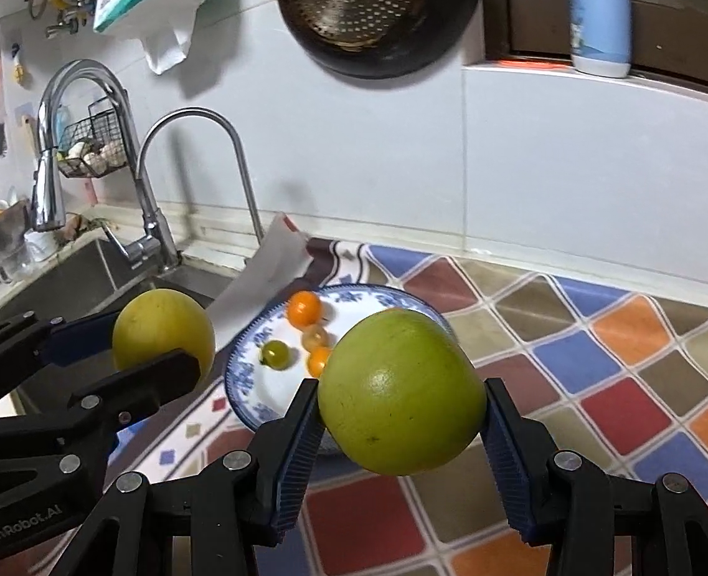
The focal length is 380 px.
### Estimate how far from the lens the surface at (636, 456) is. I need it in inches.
8.5 inches

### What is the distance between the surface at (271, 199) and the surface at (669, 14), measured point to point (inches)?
22.3 inches

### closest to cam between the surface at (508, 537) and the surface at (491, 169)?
The surface at (508, 537)

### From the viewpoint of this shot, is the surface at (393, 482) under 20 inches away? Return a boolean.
True

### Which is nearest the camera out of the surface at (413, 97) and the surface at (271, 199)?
The surface at (413, 97)

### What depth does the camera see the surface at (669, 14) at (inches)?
8.2 inches

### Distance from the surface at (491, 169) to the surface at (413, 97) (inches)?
4.3 inches

